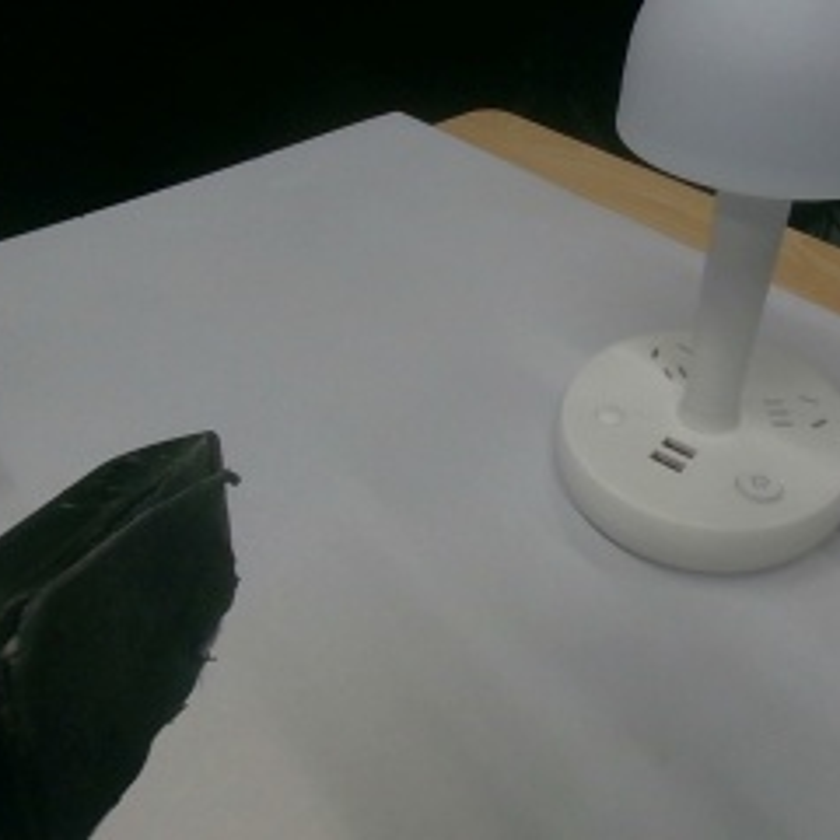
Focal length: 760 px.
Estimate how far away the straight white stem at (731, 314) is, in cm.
25.3
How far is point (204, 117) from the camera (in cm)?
63.6
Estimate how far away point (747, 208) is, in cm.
22.9
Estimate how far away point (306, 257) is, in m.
0.442
